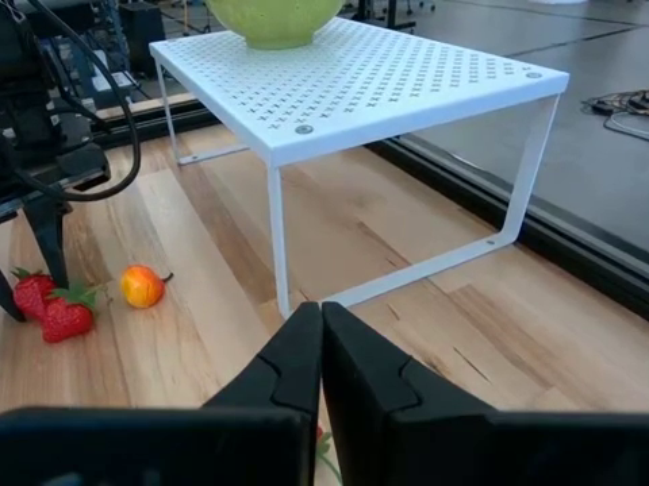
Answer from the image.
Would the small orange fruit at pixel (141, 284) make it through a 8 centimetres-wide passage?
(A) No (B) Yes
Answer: B
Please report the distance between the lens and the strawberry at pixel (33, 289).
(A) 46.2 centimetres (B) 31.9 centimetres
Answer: B
